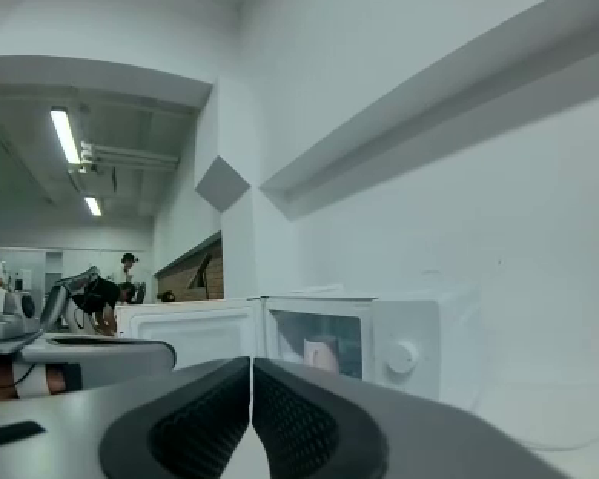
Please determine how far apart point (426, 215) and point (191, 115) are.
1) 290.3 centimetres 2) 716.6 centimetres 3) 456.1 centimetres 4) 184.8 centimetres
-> 1) 290.3 centimetres
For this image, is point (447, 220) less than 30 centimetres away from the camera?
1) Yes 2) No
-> 2) No
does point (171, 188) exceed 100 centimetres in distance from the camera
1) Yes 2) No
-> 1) Yes
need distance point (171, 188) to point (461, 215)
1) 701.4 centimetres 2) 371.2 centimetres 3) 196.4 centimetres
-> 2) 371.2 centimetres
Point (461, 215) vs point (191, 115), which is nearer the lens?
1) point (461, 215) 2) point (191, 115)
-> 1) point (461, 215)
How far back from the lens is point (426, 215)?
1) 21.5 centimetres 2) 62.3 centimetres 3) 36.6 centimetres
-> 2) 62.3 centimetres
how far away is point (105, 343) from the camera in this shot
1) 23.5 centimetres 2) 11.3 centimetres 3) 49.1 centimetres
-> 2) 11.3 centimetres
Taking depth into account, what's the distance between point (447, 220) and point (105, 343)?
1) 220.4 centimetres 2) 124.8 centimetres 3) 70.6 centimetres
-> 3) 70.6 centimetres
